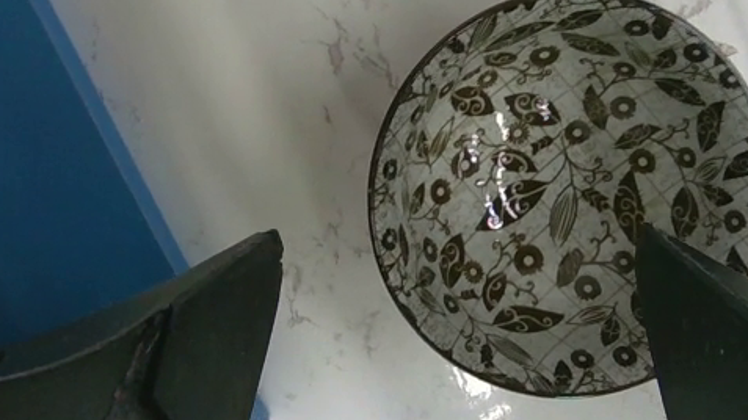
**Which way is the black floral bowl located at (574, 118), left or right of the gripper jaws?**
right

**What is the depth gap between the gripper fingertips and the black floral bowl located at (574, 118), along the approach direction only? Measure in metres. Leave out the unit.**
0.07

